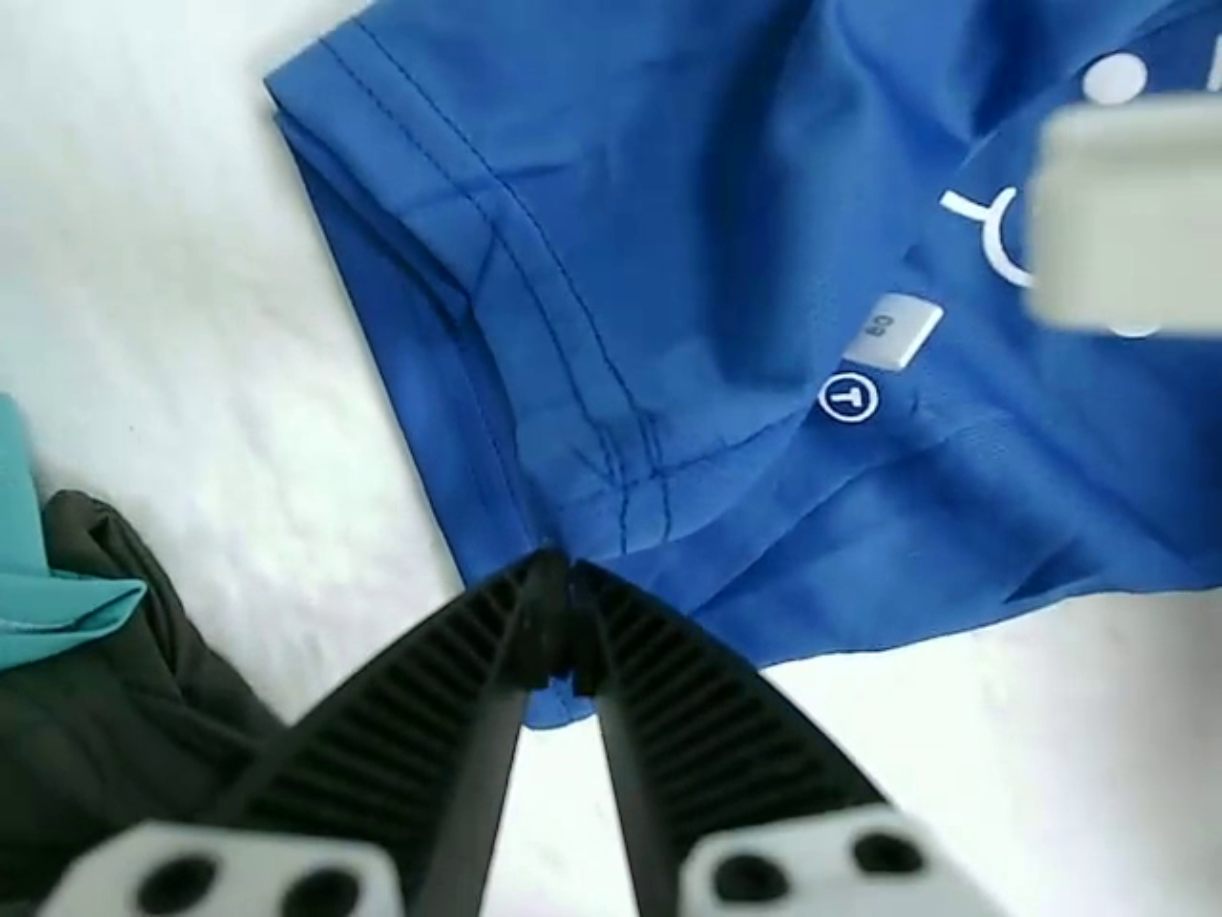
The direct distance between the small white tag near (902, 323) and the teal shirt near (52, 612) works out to 19.3 cm.
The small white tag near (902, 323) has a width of 1.3 cm.
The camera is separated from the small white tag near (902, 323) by 19.0 cm.
